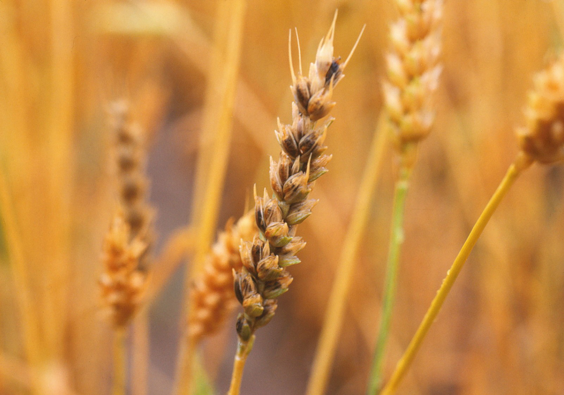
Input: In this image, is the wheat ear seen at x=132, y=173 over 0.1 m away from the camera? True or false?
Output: true
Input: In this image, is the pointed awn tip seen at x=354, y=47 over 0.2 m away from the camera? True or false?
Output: false
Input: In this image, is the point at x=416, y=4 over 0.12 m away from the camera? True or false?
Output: true
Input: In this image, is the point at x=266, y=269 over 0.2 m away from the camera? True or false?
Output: false
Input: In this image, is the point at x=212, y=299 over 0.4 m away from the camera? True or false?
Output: false
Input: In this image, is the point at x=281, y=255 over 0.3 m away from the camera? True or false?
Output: false
